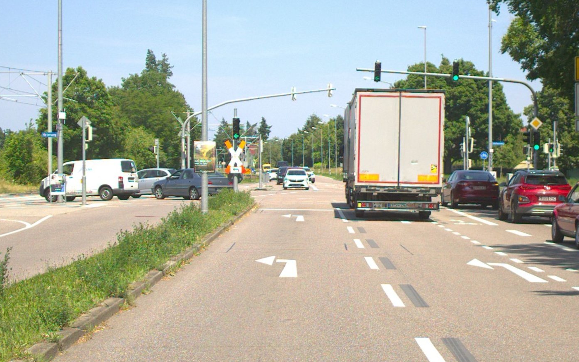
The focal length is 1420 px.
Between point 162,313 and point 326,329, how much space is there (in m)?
2.22

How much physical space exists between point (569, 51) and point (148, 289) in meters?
39.8

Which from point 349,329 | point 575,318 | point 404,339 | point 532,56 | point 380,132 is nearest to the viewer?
point 404,339

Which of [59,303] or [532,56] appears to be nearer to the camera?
[59,303]

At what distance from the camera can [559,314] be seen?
15.2 metres

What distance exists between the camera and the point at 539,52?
56.8m

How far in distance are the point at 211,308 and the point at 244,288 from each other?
8.40 feet

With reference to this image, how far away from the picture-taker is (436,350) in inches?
472

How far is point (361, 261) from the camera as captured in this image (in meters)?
23.4

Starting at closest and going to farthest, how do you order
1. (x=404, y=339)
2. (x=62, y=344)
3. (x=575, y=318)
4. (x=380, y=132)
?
(x=62, y=344)
(x=404, y=339)
(x=575, y=318)
(x=380, y=132)

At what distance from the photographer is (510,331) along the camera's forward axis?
13533 millimetres

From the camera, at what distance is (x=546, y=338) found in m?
13.1

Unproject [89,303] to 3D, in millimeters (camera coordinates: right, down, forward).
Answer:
(-1979, 1201, 14023)

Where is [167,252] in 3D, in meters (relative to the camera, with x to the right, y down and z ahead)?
(-1.69, 0.99, 19.61)

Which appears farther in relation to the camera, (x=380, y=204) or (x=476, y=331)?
(x=380, y=204)

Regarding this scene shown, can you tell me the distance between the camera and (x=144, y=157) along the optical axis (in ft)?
220

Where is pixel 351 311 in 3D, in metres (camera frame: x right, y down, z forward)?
(0.67, 1.40, 15.27)

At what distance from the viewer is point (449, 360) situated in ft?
37.3

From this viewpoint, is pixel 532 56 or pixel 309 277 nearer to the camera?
pixel 309 277

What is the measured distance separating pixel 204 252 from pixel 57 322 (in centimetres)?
1208

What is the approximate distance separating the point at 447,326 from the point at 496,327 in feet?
1.58

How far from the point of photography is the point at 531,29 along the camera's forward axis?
2154 inches

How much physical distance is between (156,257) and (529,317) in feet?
20.0
